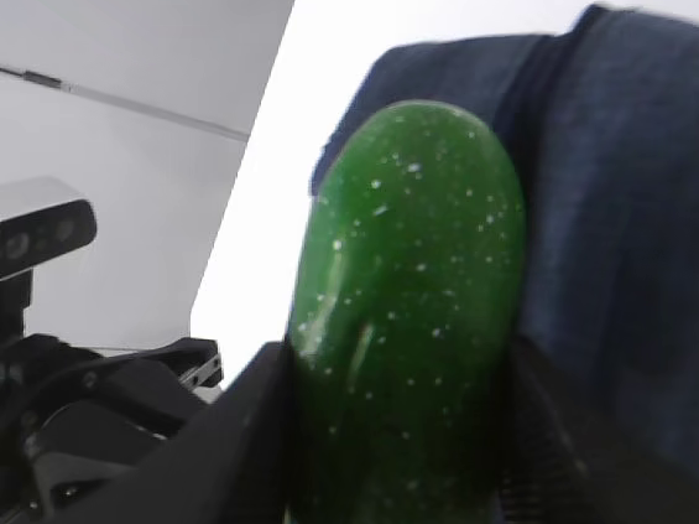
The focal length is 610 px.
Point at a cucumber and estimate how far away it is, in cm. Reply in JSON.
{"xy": [410, 285], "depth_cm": 9.7}
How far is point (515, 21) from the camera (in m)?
0.422
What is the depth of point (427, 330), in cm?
9.7
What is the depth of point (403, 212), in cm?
9.7
